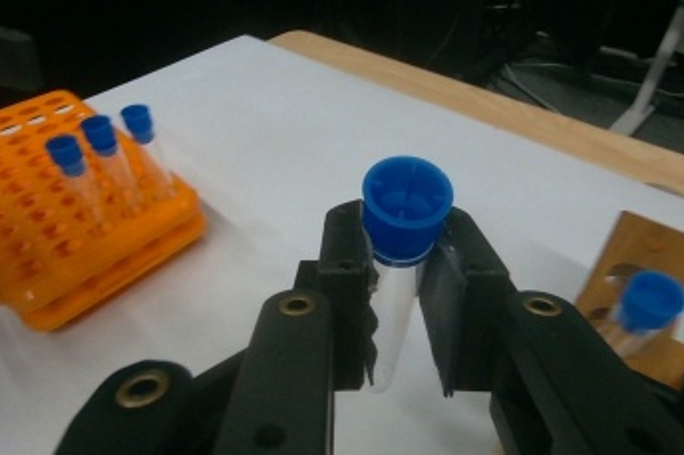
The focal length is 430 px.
Operator: If the blue cap at 408,193 and the blue-capped test tube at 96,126 were packed into a tray keeping their left-to-right order from the photo, which end would the blue cap at 408,193 go in, left or right?
Robot: right
Operator: A person facing the same way as the camera: which side of the blue cap at 408,193 is the blue-capped test tube on for them, left or right?
Robot: left
